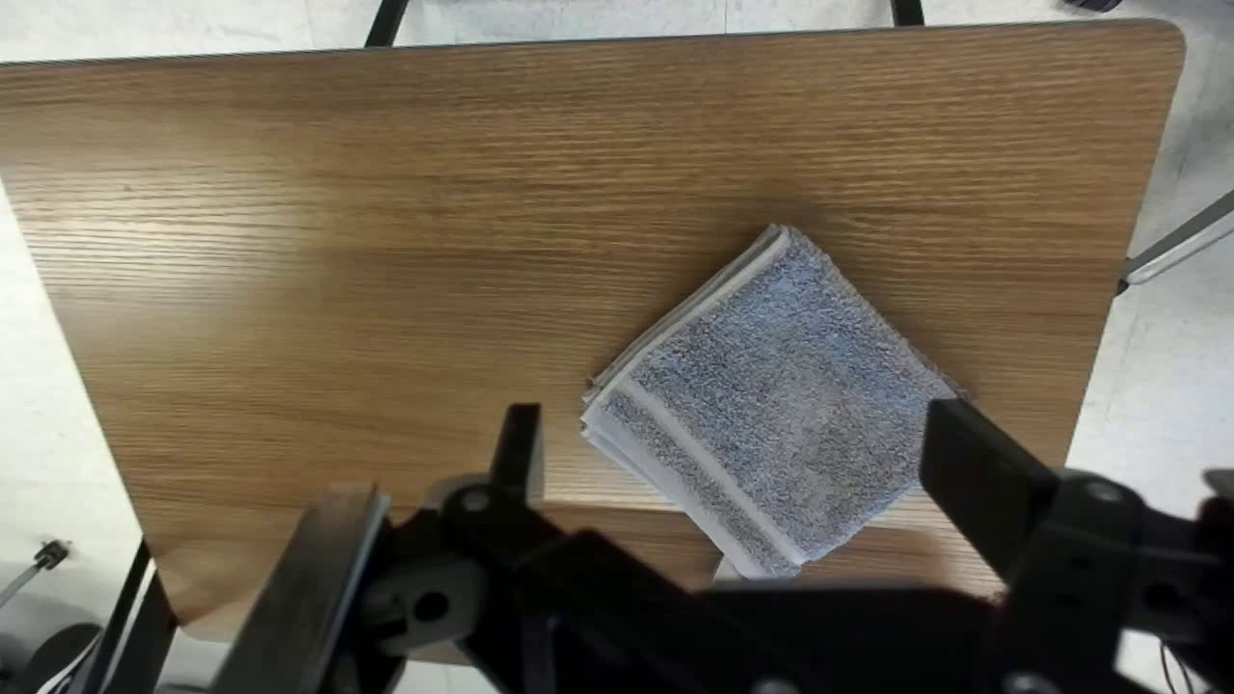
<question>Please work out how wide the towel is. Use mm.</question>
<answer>170 mm</answer>
